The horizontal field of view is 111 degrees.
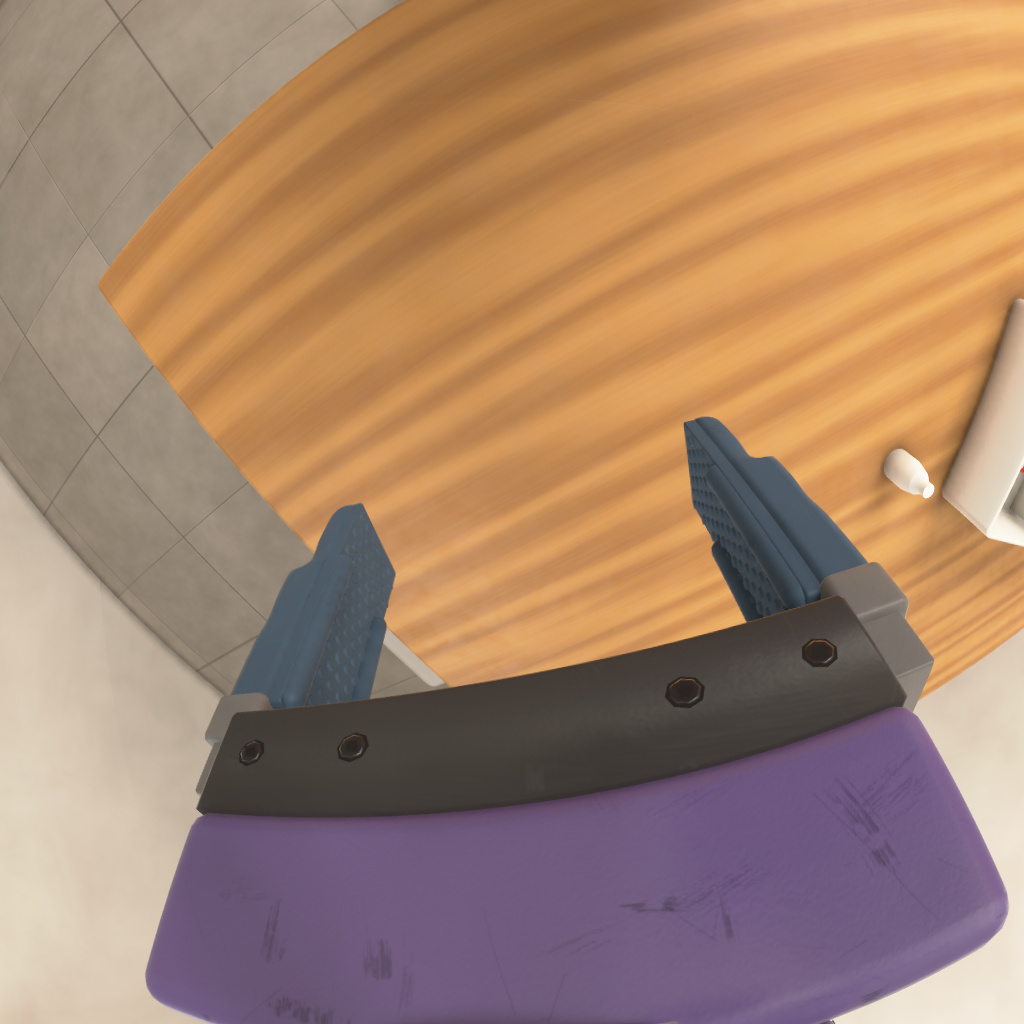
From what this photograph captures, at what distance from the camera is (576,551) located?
0.521 meters

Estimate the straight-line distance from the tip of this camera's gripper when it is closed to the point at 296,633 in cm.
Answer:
7.6

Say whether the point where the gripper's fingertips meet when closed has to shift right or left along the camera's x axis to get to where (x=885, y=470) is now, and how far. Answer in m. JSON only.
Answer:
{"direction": "right", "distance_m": 0.396}

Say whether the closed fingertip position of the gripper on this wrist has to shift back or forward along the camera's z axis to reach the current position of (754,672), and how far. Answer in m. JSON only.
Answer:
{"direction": "back", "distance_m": 0.097}

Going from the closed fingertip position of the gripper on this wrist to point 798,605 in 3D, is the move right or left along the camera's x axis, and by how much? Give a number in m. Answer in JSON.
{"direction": "right", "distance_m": 0.042}

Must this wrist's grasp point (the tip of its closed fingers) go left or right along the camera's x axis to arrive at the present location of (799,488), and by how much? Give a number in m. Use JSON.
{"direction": "right", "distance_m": 0.055}

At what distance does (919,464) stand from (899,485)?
3.2 centimetres

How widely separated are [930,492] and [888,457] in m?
0.064

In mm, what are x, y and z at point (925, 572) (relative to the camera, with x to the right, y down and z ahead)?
(554, 81, 552)

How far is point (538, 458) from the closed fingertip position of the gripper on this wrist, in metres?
0.319

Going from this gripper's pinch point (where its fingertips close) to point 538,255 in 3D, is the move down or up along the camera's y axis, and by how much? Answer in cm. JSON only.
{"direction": "up", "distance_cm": 19.7}

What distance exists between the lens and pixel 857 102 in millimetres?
287

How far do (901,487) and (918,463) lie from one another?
1.26 inches

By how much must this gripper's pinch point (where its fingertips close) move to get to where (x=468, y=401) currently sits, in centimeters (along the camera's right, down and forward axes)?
(-4.2, -9.1, 28.6)

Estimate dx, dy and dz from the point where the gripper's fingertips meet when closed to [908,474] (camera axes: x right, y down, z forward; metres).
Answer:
(0.399, -0.035, 0.278)

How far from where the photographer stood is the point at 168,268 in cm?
36.3

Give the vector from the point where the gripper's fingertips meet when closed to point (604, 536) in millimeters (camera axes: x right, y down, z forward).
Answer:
(86, 27, 359)

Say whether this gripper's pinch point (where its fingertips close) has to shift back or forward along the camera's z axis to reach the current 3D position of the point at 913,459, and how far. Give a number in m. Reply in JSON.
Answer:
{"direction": "forward", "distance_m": 0.283}

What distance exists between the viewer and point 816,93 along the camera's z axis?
28.9cm

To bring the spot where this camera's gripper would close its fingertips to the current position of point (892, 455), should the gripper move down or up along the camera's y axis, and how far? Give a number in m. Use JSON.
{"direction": "up", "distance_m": 0.057}
